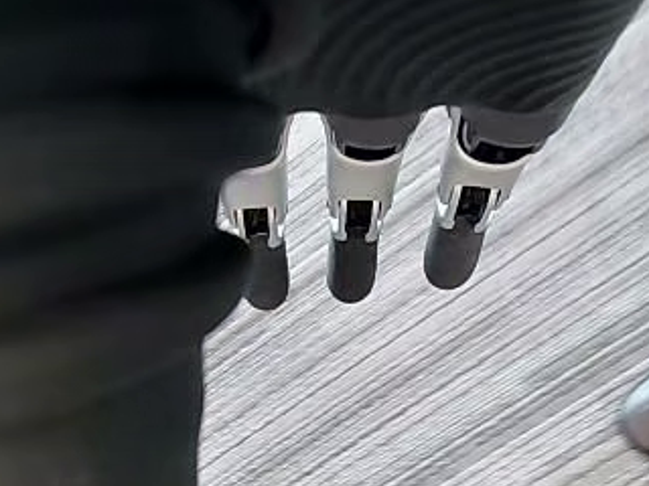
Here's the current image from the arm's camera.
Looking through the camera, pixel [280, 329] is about 56.4 centimeters away.
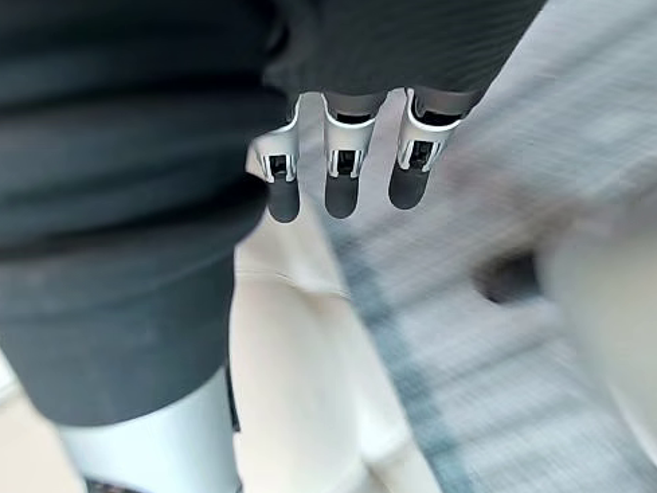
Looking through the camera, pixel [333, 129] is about 15.2 centimeters away.
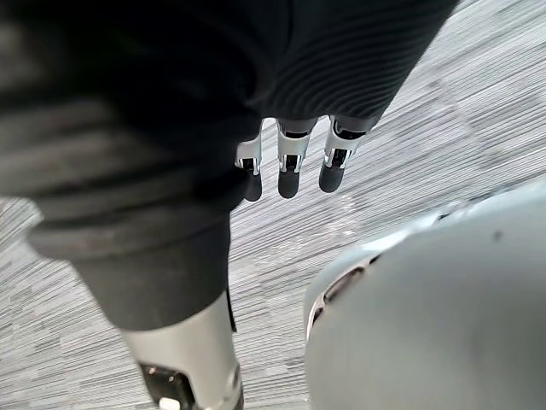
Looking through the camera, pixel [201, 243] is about 5.8 centimeters away.
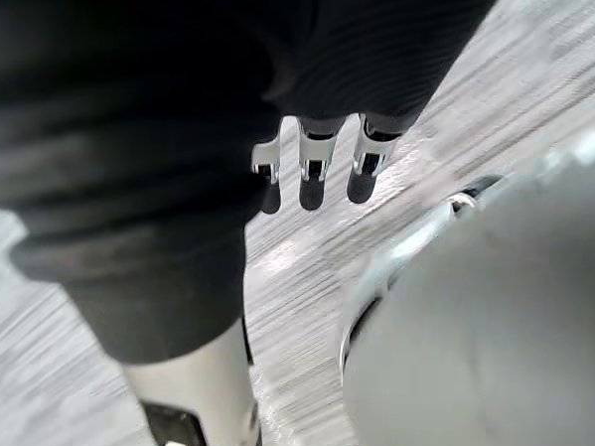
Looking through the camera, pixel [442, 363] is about 16.1 centimeters away.
